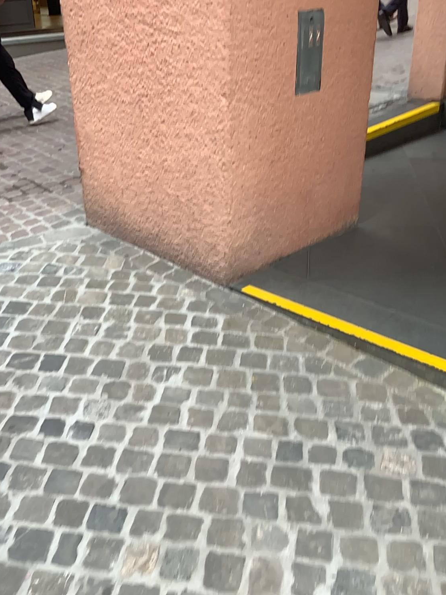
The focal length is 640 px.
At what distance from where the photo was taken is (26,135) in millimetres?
4899

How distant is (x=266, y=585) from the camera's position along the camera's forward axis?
1528 millimetres

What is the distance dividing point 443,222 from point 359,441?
1679mm

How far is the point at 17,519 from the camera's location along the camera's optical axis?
1.69 meters

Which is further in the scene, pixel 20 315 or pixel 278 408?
pixel 20 315

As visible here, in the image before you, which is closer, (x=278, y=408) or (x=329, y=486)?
(x=329, y=486)

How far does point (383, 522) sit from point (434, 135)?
380 centimetres

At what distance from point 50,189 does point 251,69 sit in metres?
1.78

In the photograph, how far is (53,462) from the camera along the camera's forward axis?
1.86 meters

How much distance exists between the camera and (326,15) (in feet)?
8.28

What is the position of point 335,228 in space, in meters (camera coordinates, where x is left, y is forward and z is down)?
(-0.54, 3.08, -0.33)

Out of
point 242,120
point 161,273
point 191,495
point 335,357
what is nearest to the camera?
point 191,495

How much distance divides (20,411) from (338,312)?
119 cm

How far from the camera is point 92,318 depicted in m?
2.48

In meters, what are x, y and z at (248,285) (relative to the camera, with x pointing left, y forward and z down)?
(-0.10, 2.66, -0.05)

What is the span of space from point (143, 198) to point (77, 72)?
25.4 inches

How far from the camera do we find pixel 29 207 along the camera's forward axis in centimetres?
348

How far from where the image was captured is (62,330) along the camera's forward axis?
2414 millimetres

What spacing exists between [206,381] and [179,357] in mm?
166

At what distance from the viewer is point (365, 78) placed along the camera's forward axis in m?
2.81

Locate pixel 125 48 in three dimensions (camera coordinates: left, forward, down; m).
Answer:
(0.39, 2.55, -1.00)

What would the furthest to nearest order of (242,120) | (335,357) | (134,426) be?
(242,120) → (335,357) → (134,426)

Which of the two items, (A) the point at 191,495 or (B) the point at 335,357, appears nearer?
(A) the point at 191,495
